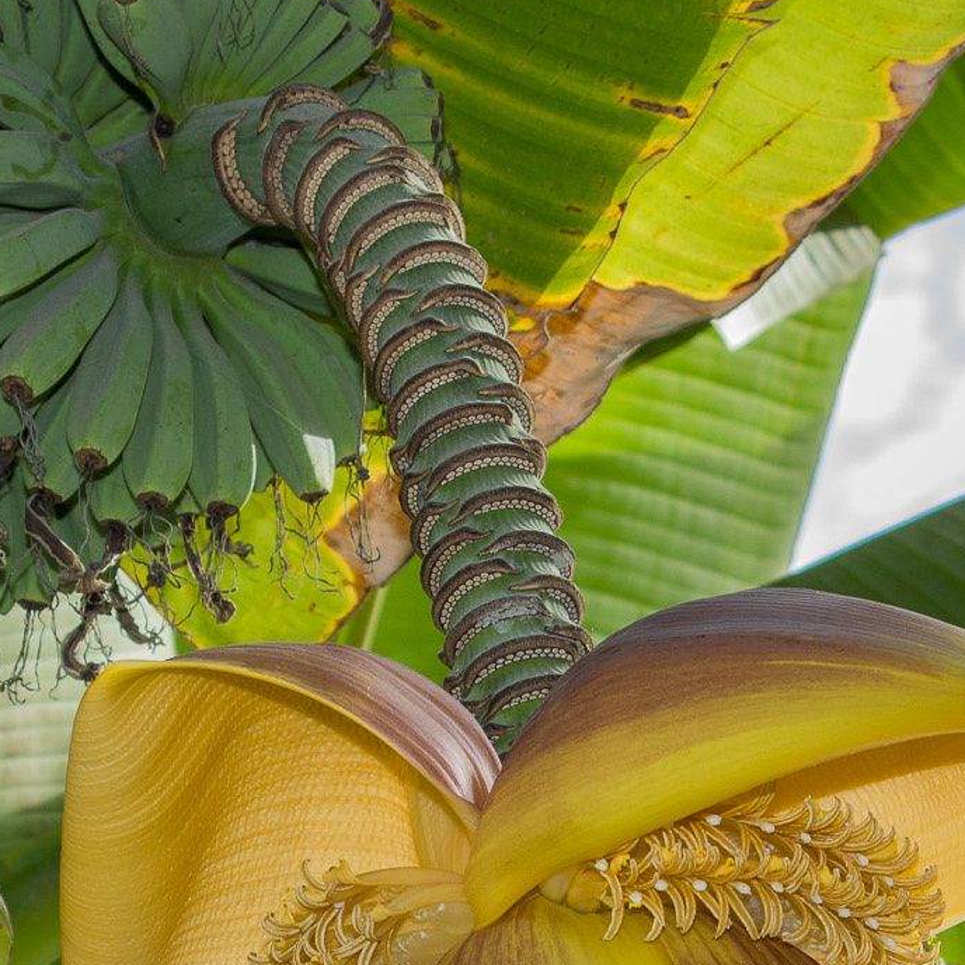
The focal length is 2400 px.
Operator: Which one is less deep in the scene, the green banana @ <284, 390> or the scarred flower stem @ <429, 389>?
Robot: It looks like the scarred flower stem is nearer.
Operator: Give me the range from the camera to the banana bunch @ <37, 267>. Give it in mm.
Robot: 812 millimeters from the camera.
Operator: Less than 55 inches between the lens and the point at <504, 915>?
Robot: yes
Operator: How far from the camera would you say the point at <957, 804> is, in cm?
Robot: 70.4 centimeters or so.
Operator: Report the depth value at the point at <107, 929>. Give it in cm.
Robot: Maybe 69.5 centimeters.
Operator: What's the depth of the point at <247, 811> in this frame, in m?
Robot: Looks like 0.685 meters.
